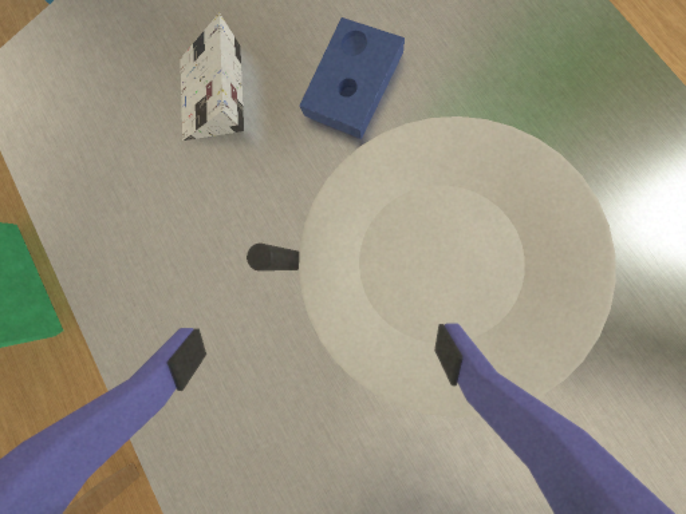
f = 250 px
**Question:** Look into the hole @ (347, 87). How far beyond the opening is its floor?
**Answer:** 1.0 centimeters.

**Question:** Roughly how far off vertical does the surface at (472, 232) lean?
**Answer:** 90°.

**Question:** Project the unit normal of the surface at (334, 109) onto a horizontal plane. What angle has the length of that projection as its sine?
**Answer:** 0°.

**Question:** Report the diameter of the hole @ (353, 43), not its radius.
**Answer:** 2.3 centimeters.

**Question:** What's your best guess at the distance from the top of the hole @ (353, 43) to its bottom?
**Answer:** 0.5 centimeters.

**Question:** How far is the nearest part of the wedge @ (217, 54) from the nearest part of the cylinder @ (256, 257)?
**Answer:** 12.9 centimeters.

